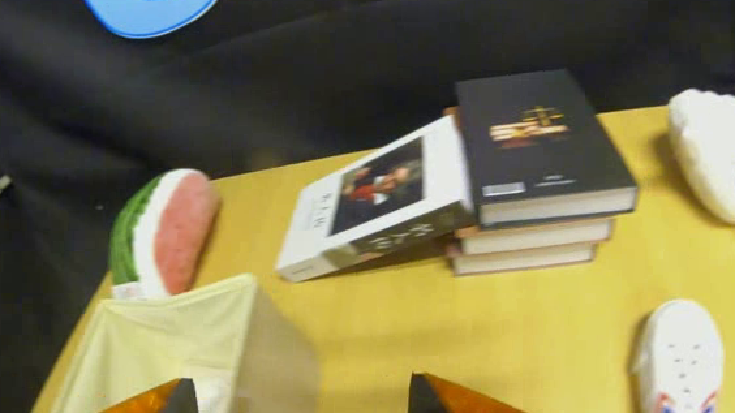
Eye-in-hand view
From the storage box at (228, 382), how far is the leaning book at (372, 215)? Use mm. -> 281mm
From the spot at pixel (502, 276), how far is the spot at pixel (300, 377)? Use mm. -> 258mm
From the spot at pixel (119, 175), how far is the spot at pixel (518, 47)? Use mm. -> 935mm
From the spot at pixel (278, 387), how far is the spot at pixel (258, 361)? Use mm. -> 45mm
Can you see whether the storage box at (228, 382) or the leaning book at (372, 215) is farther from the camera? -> The leaning book
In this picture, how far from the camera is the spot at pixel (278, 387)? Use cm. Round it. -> 33cm
